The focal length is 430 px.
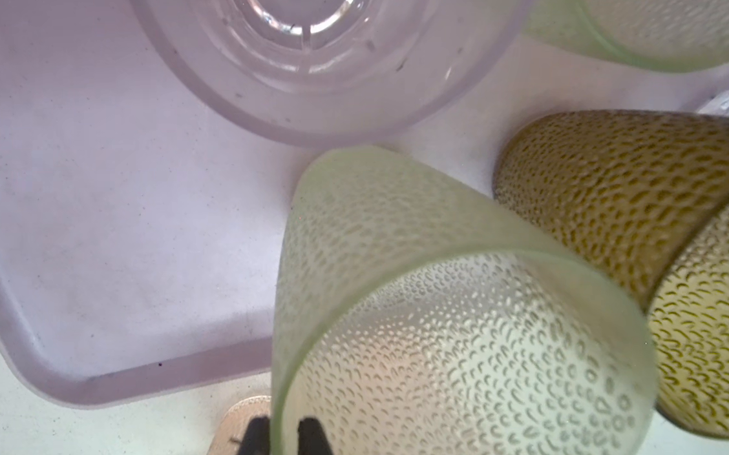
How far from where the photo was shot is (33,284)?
174 mm

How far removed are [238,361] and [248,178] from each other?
0.089 metres

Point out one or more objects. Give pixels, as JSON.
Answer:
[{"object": "pale green dimpled glass", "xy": [465, 390]}]

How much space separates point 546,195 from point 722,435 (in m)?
0.072

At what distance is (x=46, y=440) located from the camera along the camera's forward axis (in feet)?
0.693

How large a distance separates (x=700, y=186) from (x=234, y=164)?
0.143 m

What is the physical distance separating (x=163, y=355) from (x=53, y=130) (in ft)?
0.365

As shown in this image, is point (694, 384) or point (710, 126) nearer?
point (710, 126)

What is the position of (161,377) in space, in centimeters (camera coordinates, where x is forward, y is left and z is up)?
(20.5, 10.1, -7.0)

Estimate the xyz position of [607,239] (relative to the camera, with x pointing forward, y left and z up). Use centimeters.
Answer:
(12.9, -6.2, -0.2)

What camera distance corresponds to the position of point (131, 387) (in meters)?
0.203

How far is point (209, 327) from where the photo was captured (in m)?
0.202

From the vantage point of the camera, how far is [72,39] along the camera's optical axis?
0.464 feet

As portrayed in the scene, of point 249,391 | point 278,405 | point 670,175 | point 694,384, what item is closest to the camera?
point 278,405

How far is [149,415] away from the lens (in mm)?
219

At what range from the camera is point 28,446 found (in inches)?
8.28

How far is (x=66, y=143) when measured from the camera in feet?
0.506

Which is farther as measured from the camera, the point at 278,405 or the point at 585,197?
the point at 585,197
